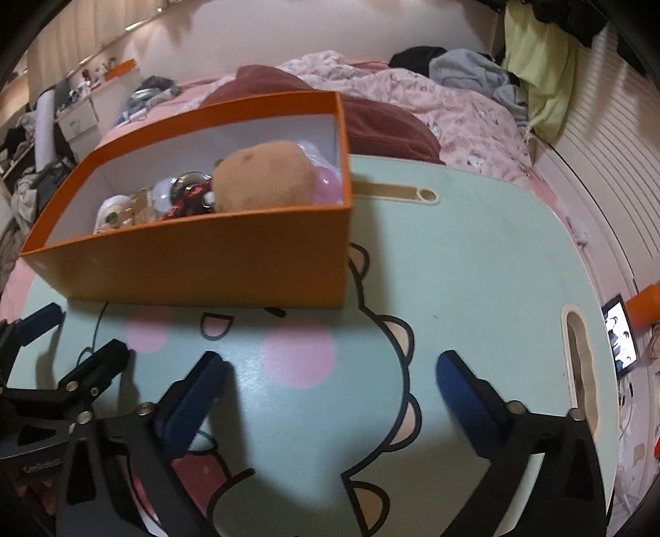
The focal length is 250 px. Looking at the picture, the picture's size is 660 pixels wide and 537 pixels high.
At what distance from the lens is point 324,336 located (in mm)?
125

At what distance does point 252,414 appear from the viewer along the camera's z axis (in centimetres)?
10.3

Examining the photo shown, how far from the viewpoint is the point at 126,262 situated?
9.4 centimetres

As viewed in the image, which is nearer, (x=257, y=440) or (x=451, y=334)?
(x=257, y=440)

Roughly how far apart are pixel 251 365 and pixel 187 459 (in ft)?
0.20

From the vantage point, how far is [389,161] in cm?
21.4

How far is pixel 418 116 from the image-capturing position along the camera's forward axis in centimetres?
54.4

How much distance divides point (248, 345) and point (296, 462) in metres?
0.06

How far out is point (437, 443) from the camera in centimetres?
9.4

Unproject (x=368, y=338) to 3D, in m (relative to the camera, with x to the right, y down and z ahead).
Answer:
(0.019, 0.029, 0.125)

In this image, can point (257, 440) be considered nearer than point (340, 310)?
Yes

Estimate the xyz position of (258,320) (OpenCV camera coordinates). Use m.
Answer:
(-0.038, 0.021, 0.130)

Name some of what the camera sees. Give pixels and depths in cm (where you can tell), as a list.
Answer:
- plush [264, 177]: 10.6 cm
- phone [620, 334]
- floral quilt [432, 94]: 55.6 cm
- maroon pillow [384, 123]: 23.3 cm
- slot handle [579, 363]

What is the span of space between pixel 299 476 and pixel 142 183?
248 millimetres

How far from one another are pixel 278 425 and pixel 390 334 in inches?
2.79

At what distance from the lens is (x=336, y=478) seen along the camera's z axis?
0.285 ft

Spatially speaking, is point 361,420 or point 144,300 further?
point 144,300

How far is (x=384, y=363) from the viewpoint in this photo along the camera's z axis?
4.62 inches
